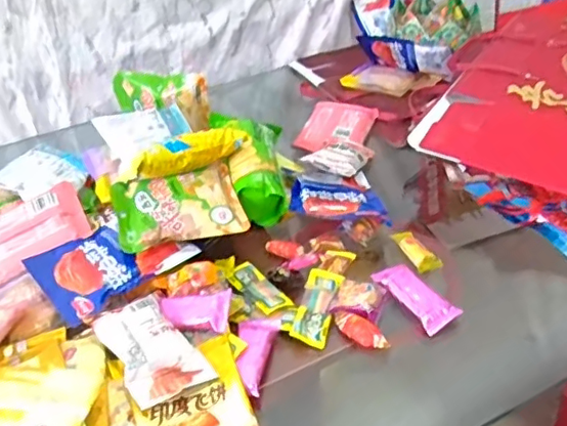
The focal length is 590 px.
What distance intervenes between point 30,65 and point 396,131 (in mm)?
597

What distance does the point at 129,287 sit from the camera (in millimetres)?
654

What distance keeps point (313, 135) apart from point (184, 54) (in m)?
0.325

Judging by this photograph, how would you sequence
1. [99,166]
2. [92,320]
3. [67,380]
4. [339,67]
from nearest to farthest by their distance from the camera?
[67,380] < [92,320] < [99,166] < [339,67]

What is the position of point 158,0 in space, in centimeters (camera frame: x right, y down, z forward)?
(-21.0, -35.6, 99.4)

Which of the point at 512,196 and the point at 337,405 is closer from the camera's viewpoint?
the point at 512,196

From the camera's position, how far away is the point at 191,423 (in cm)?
53.4

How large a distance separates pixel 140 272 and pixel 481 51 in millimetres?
655

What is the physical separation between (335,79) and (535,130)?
1.370ft

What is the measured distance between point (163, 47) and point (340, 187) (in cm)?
46.7

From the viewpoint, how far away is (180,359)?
0.576m

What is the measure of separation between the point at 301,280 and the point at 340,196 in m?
0.132

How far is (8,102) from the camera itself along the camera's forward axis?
0.968 m

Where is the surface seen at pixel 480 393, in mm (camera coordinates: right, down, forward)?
(349, 320, 1050)

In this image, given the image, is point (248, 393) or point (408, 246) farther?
point (408, 246)

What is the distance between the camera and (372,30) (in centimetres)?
120.1

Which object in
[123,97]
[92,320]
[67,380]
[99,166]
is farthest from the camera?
[123,97]

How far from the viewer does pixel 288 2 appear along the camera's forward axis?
1107mm

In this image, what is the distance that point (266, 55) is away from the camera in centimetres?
115.7

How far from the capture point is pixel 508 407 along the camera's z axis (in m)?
1.046

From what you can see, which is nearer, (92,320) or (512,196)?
(92,320)

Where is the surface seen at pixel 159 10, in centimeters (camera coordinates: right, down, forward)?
(-21.1, -34.2, 100.5)

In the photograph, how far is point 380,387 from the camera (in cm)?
109.2
